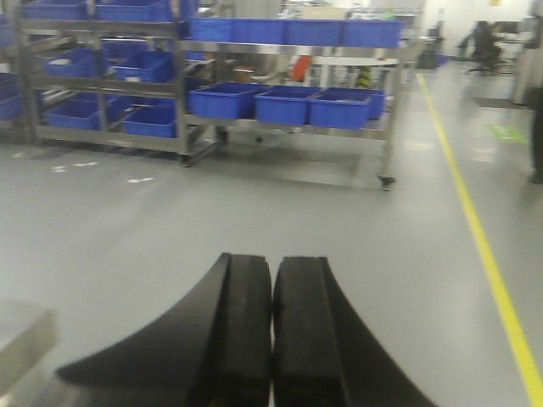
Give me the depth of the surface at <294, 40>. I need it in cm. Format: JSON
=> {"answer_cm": 258.7}
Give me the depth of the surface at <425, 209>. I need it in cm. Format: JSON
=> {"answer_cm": 239.8}
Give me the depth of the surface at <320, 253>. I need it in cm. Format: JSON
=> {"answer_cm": 195.0}
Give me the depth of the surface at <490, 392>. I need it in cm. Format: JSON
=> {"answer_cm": 122.6}
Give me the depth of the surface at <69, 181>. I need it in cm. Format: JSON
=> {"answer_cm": 277.5}
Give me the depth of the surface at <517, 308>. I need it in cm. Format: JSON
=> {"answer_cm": 158.6}
